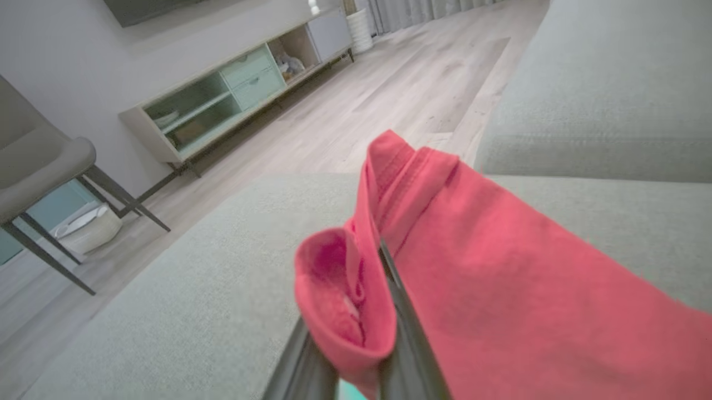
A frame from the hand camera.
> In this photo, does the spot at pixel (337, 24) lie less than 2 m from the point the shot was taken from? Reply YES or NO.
NO.
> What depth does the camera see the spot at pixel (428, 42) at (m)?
2.26 m.
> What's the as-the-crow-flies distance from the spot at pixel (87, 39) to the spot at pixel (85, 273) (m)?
1.29 m.
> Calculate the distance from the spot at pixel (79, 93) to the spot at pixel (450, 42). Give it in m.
2.41 m.
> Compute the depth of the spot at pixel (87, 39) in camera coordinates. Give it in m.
1.42 m.
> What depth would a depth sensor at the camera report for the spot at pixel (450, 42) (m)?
2.02 m.
